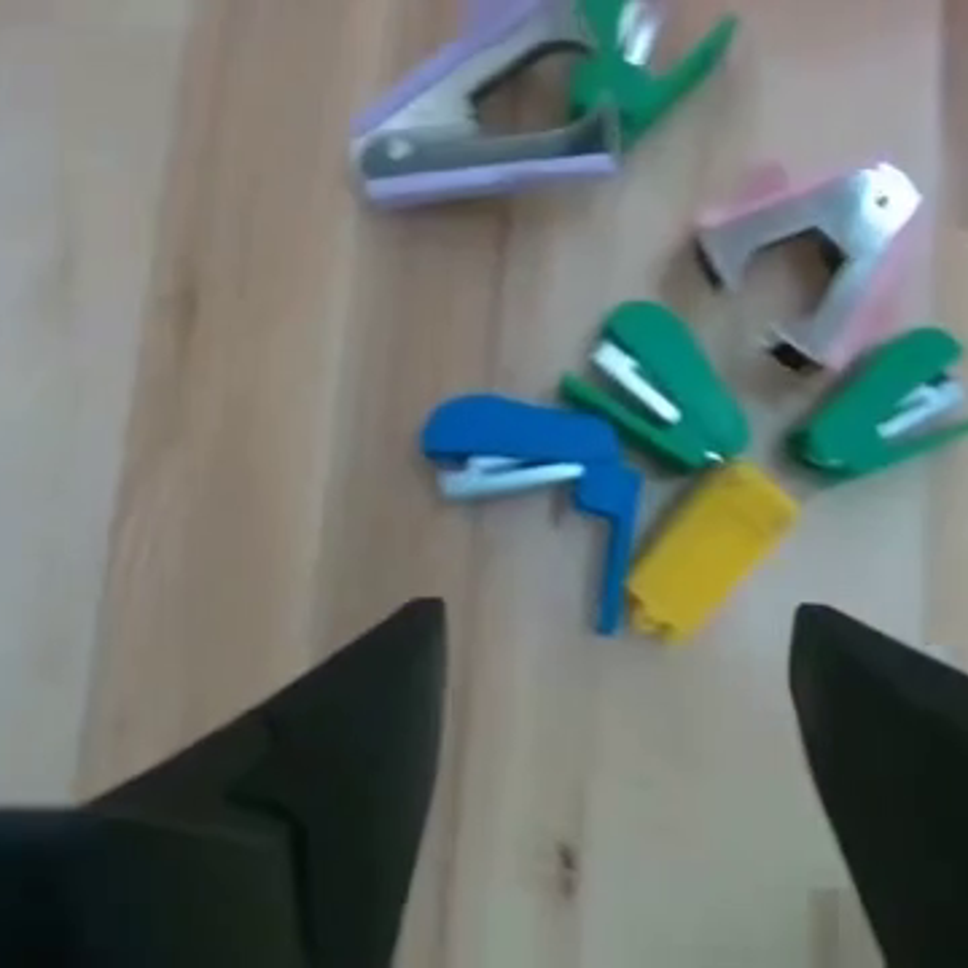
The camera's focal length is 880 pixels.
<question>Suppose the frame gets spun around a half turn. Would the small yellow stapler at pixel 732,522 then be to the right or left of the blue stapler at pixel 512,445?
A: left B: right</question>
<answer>A</answer>
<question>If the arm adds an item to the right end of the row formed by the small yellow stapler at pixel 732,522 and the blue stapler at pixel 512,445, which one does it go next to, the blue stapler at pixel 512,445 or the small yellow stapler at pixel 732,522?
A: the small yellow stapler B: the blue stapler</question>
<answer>A</answer>
